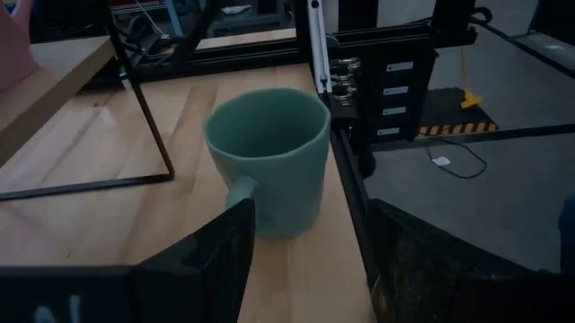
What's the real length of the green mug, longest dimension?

Around 12.0 cm long.

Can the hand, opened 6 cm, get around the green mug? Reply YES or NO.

NO

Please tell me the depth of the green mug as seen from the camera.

The green mug sits about 24.4 cm away.

